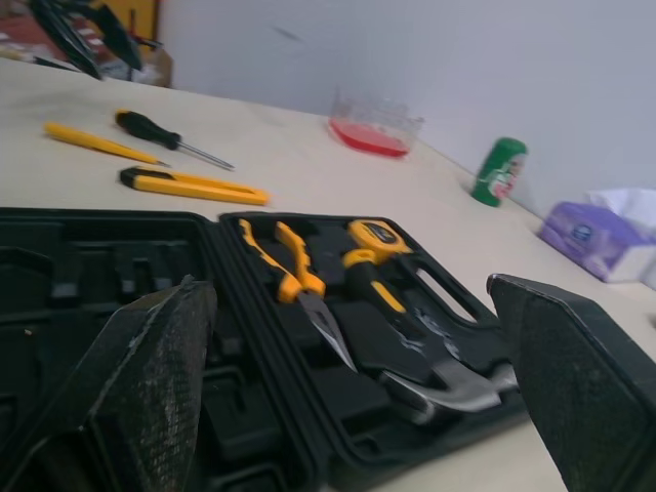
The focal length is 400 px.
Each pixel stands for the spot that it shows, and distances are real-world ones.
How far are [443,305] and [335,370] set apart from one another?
12.2 cm

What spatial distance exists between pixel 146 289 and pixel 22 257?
0.074 meters

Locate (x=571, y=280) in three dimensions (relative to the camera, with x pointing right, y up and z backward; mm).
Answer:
(306, -42, -507)

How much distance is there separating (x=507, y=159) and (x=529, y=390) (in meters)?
0.633

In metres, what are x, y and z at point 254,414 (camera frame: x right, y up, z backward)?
(-0.036, -0.080, -0.192)

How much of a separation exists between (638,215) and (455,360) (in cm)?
45.2

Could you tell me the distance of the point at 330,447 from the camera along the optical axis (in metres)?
0.183

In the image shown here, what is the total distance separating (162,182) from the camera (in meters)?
0.382

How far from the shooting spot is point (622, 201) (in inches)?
22.13

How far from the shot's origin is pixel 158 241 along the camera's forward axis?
300 millimetres

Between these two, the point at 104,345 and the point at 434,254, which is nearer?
the point at 104,345

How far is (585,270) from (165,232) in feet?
1.766

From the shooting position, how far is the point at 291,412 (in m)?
0.193

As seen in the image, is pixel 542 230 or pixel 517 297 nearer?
pixel 517 297

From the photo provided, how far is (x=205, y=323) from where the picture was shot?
0.308 ft

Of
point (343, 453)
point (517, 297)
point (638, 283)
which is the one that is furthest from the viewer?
point (638, 283)

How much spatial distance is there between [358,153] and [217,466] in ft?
1.940

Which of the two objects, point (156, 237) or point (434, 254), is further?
point (434, 254)

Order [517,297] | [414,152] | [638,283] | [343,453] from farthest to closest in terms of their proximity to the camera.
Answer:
1. [414,152]
2. [638,283]
3. [343,453]
4. [517,297]

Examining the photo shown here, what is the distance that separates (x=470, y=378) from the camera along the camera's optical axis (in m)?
0.249

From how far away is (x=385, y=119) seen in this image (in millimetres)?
714

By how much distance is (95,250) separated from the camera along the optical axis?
10.70 inches

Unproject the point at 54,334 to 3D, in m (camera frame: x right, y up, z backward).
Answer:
(-0.137, -0.043, -0.198)
